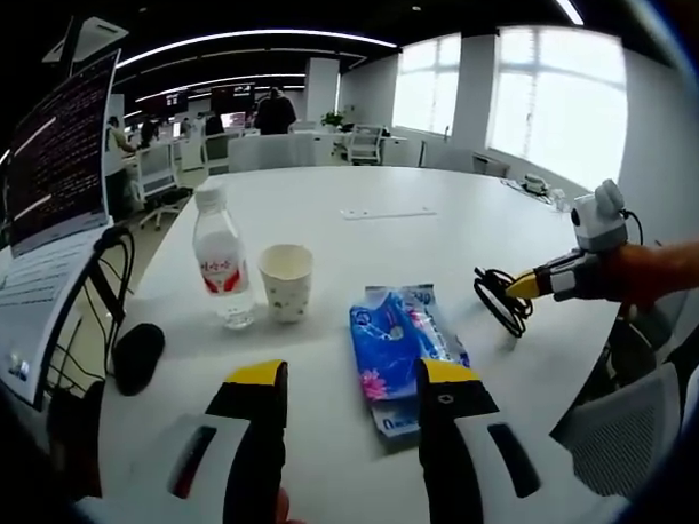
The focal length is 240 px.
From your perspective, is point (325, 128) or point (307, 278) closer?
point (307, 278)

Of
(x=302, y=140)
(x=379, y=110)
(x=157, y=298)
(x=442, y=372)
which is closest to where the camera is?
(x=442, y=372)

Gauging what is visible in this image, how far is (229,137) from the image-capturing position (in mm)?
1973

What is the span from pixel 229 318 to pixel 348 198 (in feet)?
1.72

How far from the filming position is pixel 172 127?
2256mm

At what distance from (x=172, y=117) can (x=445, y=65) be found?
13.272 feet

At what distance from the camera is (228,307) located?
0.25 m

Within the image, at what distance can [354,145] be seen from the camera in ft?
10.38

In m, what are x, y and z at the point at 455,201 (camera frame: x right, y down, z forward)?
(0.373, -0.210, 0.773)

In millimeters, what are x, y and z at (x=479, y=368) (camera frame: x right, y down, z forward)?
(157, 130, 241)

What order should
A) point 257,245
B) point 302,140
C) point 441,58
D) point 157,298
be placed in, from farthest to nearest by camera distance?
point 441,58 → point 302,140 → point 257,245 → point 157,298

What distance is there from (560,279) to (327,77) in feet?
21.30

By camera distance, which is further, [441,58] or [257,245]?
[441,58]

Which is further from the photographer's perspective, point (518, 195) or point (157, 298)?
point (518, 195)

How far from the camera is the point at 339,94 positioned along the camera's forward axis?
561.9 cm

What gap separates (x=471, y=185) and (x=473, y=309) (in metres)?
0.94

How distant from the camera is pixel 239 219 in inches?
21.18

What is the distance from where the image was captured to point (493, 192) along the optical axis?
1005 millimetres

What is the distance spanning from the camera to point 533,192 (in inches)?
49.22

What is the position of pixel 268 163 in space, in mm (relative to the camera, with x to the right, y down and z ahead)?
(-386, -466, 1033)

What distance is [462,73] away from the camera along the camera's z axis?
2254mm

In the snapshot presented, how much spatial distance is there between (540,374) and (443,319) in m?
0.17

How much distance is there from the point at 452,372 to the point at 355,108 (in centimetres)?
654.5
